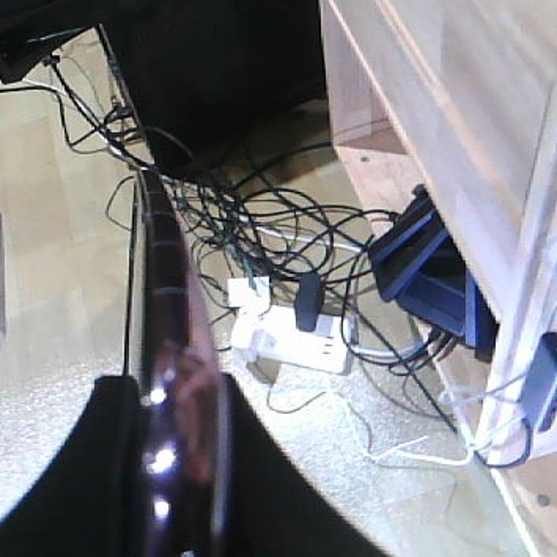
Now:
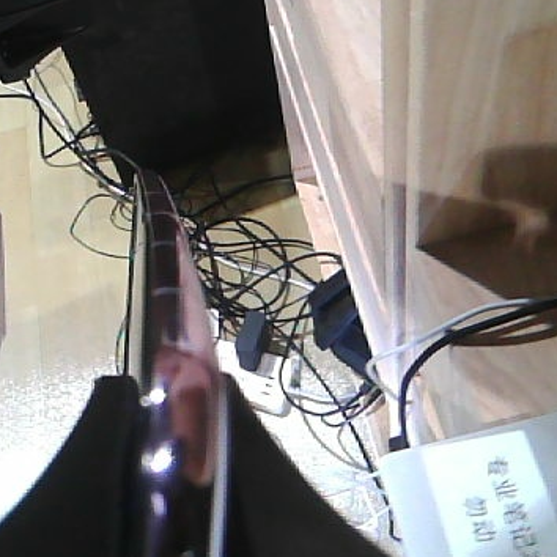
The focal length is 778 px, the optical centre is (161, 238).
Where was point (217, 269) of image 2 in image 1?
[261, 239]
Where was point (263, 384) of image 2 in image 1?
[322, 344]
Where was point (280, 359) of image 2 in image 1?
[338, 318]
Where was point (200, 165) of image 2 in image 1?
[231, 141]
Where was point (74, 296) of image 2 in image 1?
[118, 276]
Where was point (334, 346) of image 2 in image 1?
[399, 297]
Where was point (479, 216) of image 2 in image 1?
out of view
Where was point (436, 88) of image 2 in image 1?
out of view
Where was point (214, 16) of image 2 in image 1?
out of view
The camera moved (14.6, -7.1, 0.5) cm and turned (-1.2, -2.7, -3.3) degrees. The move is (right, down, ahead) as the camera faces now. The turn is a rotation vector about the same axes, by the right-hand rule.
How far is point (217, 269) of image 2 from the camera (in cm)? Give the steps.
Match in image 1: (261, 239)
Lens distortion: small
Without the rotation = (261, 239) rotated by (1.2, 2.7, 3.3) degrees = (299, 230)
Disparity in x = 299 − 217 = 82 px
Pixels from centre = 299 − 161 = 138 px
Depth = (focal length × move right − pixels from centre × move ahead) / disparity = (778 × 14.6 − 138 × 0.5) / 82 = (11358.8 − 69) / 82 = 11289.8 / 82 = 137.7 cm
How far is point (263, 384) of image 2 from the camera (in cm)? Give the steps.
Match in image 1: (322, 344)
Lens distortion: small
Without the rotation = (322, 344) rotated by (1.2, 2.7, 3.3) degrees = (354, 339)
Disparity in x = 354 − 263 = 91 px
Pixels from centre = 354 − 161 = 193 px
Depth = (focal length × move right − pixels from centre × move ahead) / disparity = (778 × 14.6 − 193 × 0.5) / 91 = (11358.8 − 96.5) / 91 = 11262.3 / 91 = 123.8 cm
